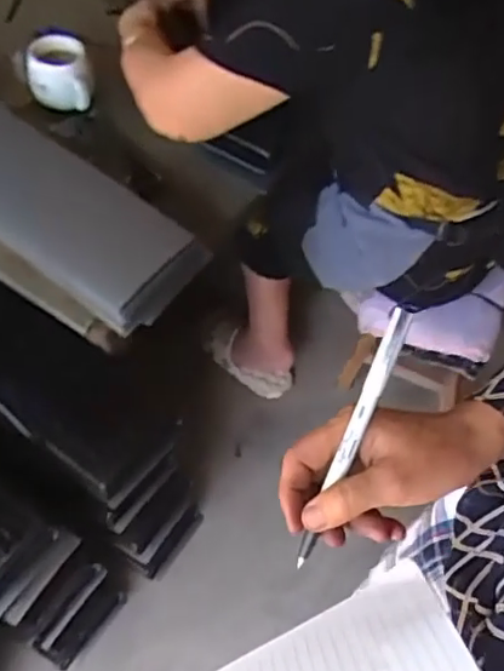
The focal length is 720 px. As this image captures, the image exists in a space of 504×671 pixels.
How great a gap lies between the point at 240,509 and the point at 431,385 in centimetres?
44.4

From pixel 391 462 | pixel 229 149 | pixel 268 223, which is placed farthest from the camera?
pixel 268 223

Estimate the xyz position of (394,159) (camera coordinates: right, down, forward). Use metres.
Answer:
(0.350, -0.417, 1.771)

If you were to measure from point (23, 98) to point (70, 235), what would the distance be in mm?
271

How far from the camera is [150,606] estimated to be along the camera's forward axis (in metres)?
1.252

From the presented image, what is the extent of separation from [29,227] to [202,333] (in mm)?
519

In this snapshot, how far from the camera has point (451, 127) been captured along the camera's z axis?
174.8 cm

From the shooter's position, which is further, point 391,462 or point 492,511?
point 492,511

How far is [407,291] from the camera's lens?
113.6 cm

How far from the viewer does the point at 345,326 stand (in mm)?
1942

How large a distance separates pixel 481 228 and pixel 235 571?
727mm

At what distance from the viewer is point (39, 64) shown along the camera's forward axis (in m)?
1.179

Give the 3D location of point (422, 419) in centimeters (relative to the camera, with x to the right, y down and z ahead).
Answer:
(9.8, 4.9, 40.2)

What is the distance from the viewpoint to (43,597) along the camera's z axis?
1091 millimetres

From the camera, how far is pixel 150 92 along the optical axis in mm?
955

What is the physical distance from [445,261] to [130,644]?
81.5 cm

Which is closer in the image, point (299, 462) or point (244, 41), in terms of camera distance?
point (299, 462)

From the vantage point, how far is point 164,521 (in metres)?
1.210

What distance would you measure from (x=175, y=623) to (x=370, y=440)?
38.15 inches

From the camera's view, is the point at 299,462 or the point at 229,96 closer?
the point at 299,462

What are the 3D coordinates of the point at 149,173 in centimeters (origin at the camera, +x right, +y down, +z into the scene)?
(-15.2, -24.6, 121.2)

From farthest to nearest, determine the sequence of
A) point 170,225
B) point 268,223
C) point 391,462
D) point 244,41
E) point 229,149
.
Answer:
point 268,223
point 229,149
point 170,225
point 244,41
point 391,462

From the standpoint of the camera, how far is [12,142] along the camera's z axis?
1071 millimetres
